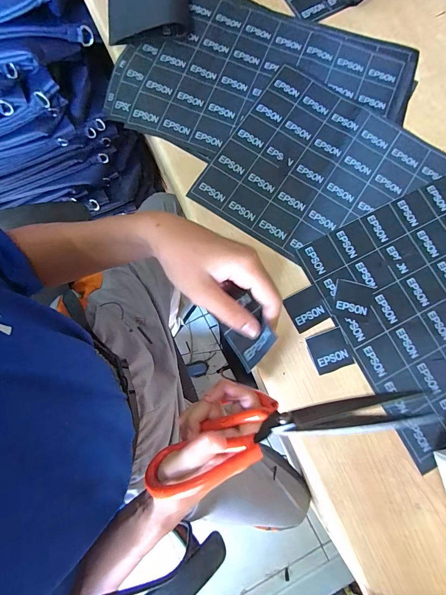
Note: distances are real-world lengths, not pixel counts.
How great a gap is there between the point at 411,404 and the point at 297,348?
0.414ft

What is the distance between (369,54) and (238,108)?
0.588 feet

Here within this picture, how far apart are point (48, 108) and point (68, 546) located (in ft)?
2.143

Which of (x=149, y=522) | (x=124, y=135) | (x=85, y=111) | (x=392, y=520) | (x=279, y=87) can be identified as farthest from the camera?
(x=124, y=135)

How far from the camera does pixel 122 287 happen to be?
569 mm

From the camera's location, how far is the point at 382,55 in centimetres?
38.4

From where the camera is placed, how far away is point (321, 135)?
1.192 ft

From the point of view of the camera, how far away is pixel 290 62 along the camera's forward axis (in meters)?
0.379

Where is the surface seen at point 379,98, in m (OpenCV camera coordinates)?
(0.188, -0.239, 0.373)

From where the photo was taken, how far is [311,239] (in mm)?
342

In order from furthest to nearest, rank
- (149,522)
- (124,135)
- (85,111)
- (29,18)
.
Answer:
1. (124,135)
2. (85,111)
3. (29,18)
4. (149,522)

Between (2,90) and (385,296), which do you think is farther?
(2,90)

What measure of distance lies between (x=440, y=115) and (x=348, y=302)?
26.0 centimetres

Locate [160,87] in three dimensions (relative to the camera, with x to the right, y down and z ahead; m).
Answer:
(-0.075, -0.252, 0.372)

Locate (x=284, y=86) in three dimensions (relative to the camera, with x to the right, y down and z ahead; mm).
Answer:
(73, -253, 373)

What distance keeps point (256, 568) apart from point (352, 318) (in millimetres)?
1018

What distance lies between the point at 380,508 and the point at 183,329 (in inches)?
33.09

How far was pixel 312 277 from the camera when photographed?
33.5cm

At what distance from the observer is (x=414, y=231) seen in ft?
1.135

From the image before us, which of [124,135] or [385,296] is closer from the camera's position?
[385,296]

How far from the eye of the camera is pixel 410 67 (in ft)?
1.258

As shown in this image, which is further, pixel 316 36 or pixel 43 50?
pixel 43 50

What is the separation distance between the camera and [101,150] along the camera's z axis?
716mm
